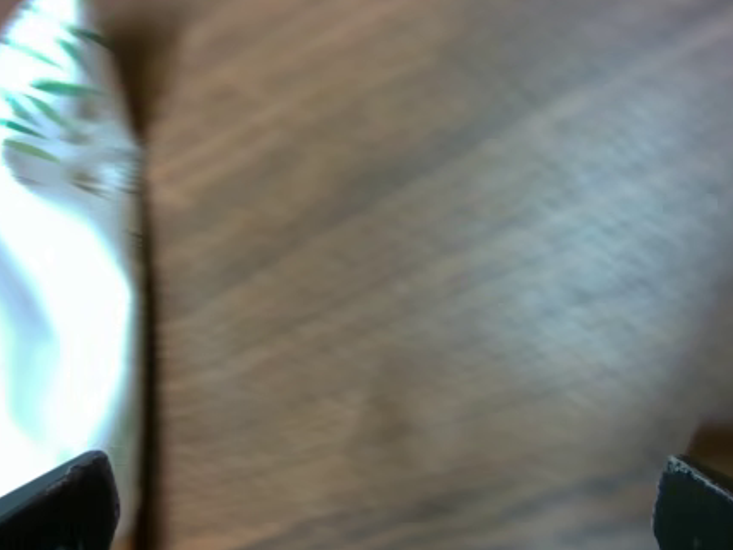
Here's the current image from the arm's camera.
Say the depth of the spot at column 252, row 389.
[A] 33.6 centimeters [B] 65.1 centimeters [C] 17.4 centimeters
[C] 17.4 centimeters
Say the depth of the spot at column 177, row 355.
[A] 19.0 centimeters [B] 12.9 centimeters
[A] 19.0 centimeters
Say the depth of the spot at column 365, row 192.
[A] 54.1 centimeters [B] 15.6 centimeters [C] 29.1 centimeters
[B] 15.6 centimeters
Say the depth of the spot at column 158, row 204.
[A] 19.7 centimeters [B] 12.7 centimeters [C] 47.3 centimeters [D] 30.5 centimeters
[A] 19.7 centimeters
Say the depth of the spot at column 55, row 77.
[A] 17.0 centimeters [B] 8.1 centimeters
[A] 17.0 centimeters
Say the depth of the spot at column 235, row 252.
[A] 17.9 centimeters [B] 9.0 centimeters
[A] 17.9 centimeters
